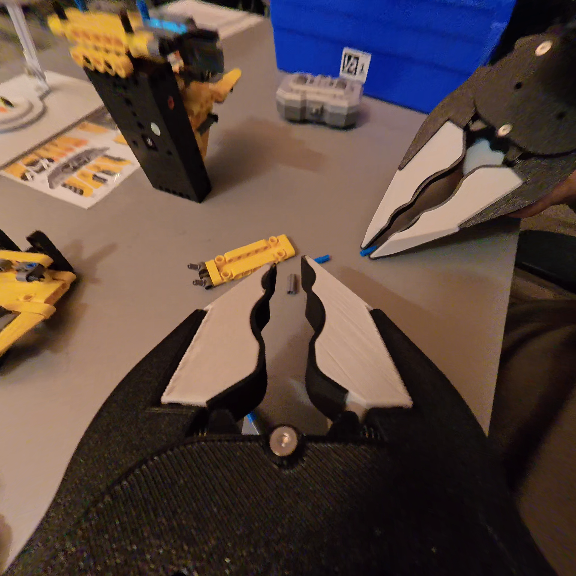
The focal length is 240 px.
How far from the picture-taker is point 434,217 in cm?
17.6

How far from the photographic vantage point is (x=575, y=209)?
0.742 feet

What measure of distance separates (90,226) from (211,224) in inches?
4.40

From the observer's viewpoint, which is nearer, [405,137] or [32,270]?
[32,270]

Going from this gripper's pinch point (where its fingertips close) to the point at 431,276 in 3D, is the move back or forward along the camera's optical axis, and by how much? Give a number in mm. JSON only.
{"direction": "forward", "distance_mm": 51}

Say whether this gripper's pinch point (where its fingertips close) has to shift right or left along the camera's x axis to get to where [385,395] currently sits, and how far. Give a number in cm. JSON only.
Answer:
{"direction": "right", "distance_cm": 2.6}

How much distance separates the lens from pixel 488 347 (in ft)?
0.574

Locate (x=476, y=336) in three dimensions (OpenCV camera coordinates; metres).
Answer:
(0.140, 0.036, 0.179)

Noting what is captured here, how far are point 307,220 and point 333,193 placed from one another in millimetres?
48

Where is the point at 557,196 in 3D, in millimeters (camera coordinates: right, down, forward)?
(196, -66, 176)

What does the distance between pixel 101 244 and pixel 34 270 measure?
0.054 m

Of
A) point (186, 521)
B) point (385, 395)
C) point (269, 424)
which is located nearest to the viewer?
point (186, 521)

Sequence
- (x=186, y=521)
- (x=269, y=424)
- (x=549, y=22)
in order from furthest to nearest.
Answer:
(x=549, y=22) → (x=269, y=424) → (x=186, y=521)

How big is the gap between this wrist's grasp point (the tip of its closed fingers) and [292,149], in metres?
0.204

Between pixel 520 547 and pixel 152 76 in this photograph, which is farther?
pixel 152 76

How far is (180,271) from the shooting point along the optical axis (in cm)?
20.2

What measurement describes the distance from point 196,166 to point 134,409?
0.216 metres

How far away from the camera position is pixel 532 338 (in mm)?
185

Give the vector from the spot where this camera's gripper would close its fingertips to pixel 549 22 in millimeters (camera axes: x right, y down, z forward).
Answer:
(1062, -1062, 829)

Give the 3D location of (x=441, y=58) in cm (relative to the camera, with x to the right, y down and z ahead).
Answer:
(17.9, -26.8, 28.2)

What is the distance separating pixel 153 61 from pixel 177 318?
17.0 centimetres

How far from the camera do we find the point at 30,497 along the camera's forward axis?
13.0 centimetres

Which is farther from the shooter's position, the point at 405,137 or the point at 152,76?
the point at 405,137

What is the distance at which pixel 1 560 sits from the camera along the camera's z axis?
0.388 feet

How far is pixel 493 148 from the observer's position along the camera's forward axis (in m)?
0.168

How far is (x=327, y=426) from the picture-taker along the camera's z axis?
0.149 meters

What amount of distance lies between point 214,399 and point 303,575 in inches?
1.49
